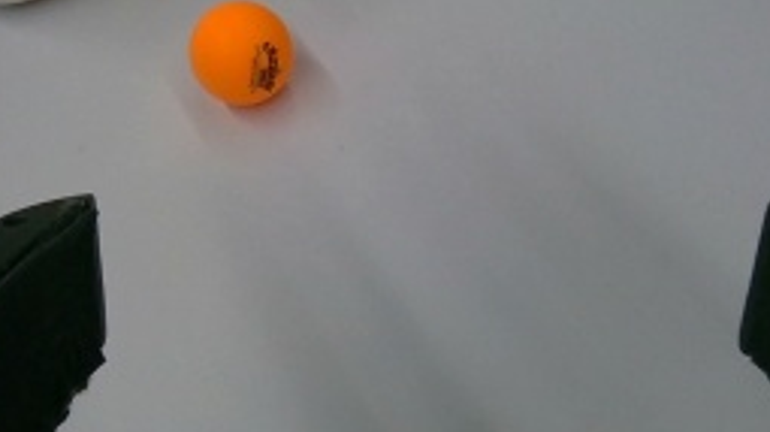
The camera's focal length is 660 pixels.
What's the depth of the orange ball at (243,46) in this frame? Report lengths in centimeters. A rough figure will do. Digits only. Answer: 24
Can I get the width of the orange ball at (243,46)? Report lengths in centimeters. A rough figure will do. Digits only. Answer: 4
